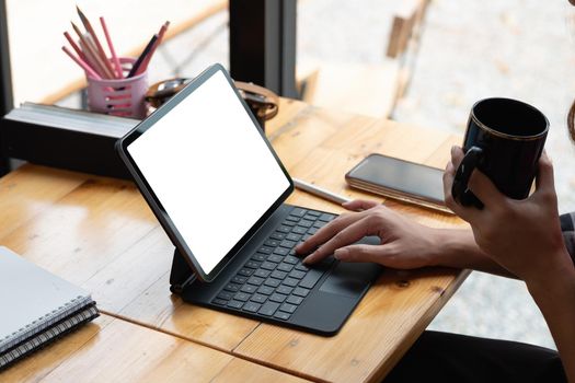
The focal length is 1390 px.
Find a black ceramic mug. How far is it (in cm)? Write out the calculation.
Location: (501, 148)
Edge pixels: (472, 205), (525, 103)
Apparent span = √((525 − 472)² + (205 − 103)²) = 115 px
Physical span ≈ 12.7 cm
Distance from the camera = focal length × physical span / apparent span = 1390 × 12.7 / 115 = 153.5 cm
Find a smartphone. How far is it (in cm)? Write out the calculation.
Location: (400, 181)
Edge pixels: (352, 169), (443, 192)
Apparent span = √((443 − 352)² + (192 − 169)²) = 94 px
Physical span ≈ 12.6 cm
Distance from the camera = focal length × physical span / apparent span = 1390 × 12.6 / 94 = 186.3 cm
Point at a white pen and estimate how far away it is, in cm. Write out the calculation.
Location: (320, 192)
Edge pixels: (291, 178), (348, 201)
Apparent span = √((348 − 291)² + (201 − 178)²) = 61 px
Physical span ≈ 8.2 cm
Distance from the camera = focal length × physical span / apparent span = 1390 × 8.2 / 61 = 186.9 cm
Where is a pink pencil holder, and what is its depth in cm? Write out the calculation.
Location: (119, 93)
Edge pixels: (88, 97), (147, 90)
Apparent span = √((147 − 88)² + (97 − 90)²) = 59 px
Physical span ≈ 8.4 cm
Distance from the camera = focal length × physical span / apparent span = 1390 × 8.4 / 59 = 197.9 cm
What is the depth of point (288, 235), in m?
1.752
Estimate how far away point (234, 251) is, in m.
1.699
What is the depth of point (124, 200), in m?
1.849
